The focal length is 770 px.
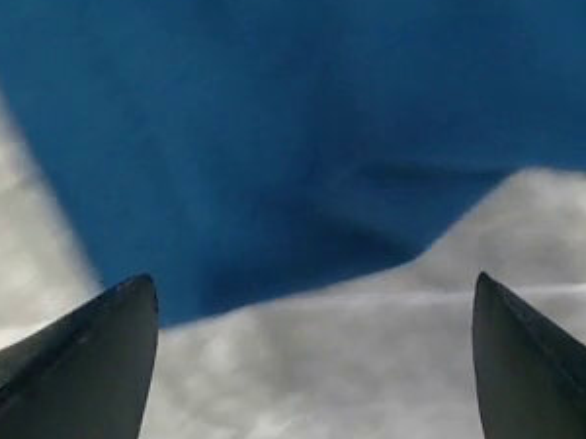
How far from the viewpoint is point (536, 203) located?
0.575 feet

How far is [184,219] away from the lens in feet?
0.563

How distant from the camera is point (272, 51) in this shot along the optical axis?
0.509 ft

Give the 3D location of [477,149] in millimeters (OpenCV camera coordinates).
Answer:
(38, -14, 155)

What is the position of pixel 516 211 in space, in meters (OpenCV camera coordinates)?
(0.052, -0.002, 0.177)

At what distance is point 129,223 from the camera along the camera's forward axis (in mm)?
173

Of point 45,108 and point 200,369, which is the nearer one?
point 45,108

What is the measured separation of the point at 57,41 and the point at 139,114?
0.021 metres

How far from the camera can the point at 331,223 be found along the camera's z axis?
167 millimetres

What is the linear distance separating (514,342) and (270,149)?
0.072m

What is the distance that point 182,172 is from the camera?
0.546ft

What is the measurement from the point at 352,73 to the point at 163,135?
0.042 meters

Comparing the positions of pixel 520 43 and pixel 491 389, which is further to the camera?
pixel 520 43

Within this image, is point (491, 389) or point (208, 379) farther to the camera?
point (208, 379)

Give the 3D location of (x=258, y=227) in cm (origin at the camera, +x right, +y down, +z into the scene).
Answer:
(-0.7, 0.2, 17.1)

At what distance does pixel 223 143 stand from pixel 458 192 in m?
0.050

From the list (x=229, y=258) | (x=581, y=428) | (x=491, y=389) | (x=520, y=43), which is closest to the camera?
(x=581, y=428)

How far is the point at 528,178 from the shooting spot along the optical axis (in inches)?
6.80

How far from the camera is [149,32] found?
0.154 meters

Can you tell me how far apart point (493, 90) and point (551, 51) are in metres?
0.014

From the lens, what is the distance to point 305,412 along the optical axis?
0.205m

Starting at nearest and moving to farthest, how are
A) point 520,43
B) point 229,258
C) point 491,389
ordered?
point 491,389
point 520,43
point 229,258

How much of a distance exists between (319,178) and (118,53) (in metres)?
0.048
